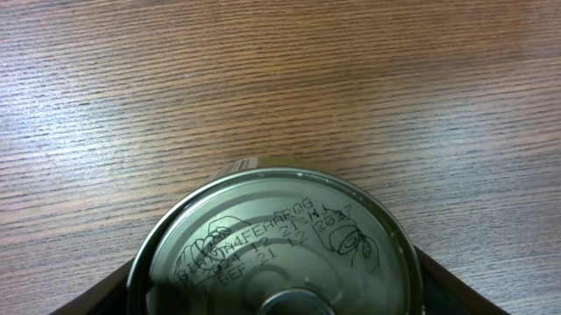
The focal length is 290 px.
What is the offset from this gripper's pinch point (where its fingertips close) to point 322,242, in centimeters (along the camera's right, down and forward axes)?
(1.1, -1.2, -2.4)

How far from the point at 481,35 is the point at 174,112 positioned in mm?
165

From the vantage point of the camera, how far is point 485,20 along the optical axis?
14.9cm

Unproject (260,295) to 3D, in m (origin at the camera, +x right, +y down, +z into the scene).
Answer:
(-0.005, 0.034, 0.071)

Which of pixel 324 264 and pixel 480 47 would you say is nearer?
pixel 324 264

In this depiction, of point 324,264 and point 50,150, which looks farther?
point 50,150

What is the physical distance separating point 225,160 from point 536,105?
0.172 m

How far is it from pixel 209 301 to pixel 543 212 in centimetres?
19.0

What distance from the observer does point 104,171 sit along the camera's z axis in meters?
0.137

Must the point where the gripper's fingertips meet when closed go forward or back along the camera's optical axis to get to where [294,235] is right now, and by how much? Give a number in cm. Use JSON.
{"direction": "back", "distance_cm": 2.4}

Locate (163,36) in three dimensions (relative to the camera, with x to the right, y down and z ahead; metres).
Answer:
(-0.056, -0.059, 0.135)

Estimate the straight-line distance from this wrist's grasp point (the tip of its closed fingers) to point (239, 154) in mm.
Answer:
62

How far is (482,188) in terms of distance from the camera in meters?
0.156

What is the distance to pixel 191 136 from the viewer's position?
0.140 meters

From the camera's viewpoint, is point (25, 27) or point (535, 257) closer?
point (25, 27)

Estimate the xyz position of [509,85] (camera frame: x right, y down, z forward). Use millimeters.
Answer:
(125, -40, 153)

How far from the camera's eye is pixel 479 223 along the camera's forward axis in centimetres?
15.7

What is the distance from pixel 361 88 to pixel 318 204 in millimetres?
94

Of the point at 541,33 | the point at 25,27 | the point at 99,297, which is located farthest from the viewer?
the point at 541,33

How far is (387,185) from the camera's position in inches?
5.93

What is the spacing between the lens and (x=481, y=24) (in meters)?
0.149

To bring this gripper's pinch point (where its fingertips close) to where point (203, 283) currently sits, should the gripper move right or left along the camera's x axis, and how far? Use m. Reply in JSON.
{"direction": "left", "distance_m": 0.018}

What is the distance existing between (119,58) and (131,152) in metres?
0.045

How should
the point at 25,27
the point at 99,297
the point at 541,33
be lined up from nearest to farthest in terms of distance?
the point at 99,297, the point at 25,27, the point at 541,33

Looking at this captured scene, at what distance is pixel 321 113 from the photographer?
145 mm

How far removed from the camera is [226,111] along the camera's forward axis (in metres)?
0.140

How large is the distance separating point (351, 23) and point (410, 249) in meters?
0.116
